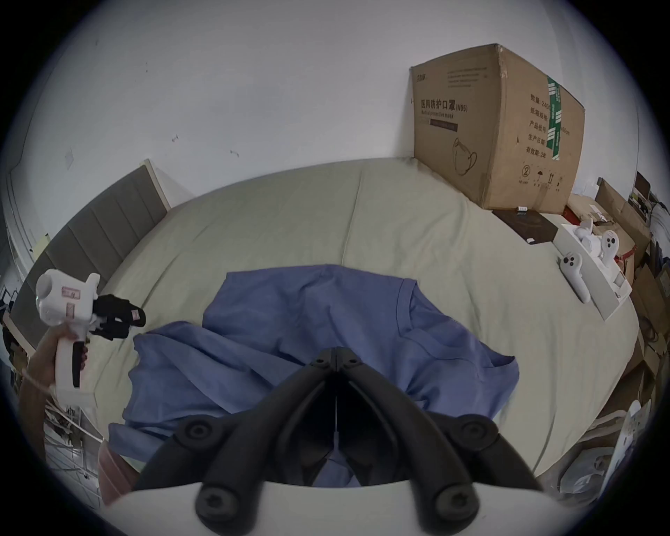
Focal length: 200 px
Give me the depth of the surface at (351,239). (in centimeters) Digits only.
39.9
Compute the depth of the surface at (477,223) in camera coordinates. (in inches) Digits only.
15.7
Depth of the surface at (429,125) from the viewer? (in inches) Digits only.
24.9
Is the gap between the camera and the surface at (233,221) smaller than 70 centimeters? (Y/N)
Y.
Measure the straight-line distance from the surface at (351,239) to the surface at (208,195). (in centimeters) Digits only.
90.9
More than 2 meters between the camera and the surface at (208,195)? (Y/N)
N.
